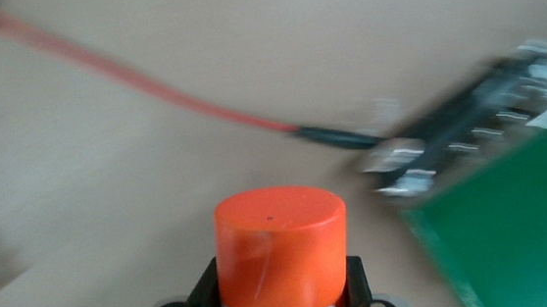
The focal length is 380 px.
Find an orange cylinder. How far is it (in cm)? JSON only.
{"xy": [280, 235], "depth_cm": 11.5}
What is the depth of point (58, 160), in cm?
24.3
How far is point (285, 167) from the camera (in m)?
0.251
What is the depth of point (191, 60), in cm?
23.6
